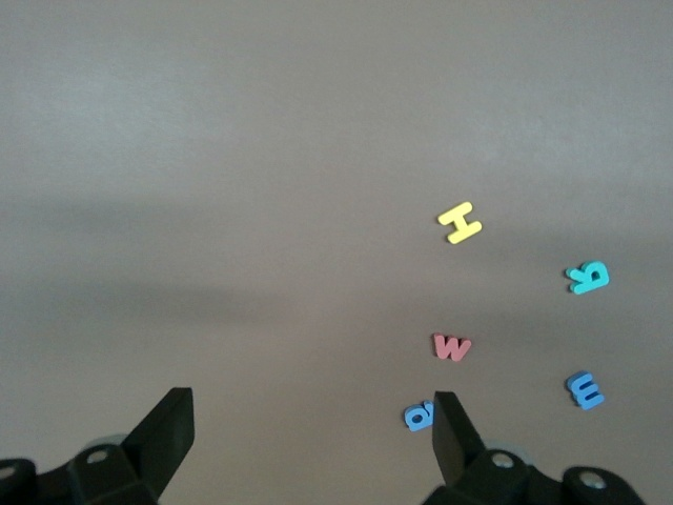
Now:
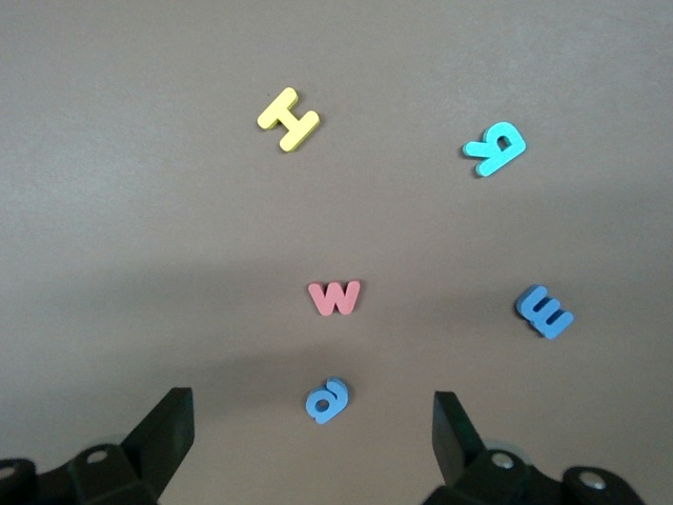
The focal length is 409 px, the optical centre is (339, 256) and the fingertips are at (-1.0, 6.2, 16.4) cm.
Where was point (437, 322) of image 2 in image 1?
[512, 380]
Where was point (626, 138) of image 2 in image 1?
out of view
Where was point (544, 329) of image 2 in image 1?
[582, 402]
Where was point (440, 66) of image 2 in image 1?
[569, 213]
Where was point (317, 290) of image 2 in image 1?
[440, 339]
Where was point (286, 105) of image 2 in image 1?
[462, 213]
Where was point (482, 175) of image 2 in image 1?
[574, 292]
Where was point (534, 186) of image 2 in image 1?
[605, 308]
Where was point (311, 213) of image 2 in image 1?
[454, 287]
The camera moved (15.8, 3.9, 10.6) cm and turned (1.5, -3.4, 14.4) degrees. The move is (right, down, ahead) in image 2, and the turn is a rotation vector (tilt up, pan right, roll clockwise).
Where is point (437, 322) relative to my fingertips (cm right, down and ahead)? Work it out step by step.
Same point in image 1: (512, 380)
Lens distortion: small
Corrected for the turn = (512, 380) rotated by (-1.5, 3.4, -14.4) degrees = (571, 344)
Parallax in x = 571 - 437 = 134 px
Pixels from centre = 571 - 339 = 232 px
Depth = (focal length × move right - pixels from centre × move ahead) / parallax = (409 × 15.8 - 232 × 10.6) / 134 = (6462.2 - 2459.2) / 134 = 4003 / 134 = 29.9 cm
Right of the camera = (x - centre x) × depth / focal length = (437 - 339) × 29.9 / 409 = 7.2 cm
Down from the camera = (y - centre y) × depth / focal length = (322 - 256) × 29.9 / 409 = 4.8 cm
Offset = (right, down, depth) - fingertips = (7.2, 4.8, 29.9) - (-1.0, 6.2, 16.4) = (8.2, -1.4, 13.5) cm
Between the fingers? no
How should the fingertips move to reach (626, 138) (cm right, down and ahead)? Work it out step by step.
Same point in image 1: out of view, so can't triangulate
Estimated depth ≈ 27.0 cm
Right of the camera ≈ 19.2 cm
Down from the camera ≈ -7.9 cm
Offset = (right, down, depth) - fingertips = (19.2, -7.9, 27.0) - (-1.0, 6.2, 16.4) = (20.2, -14.1, 10.6) cm
Between the fingers? no
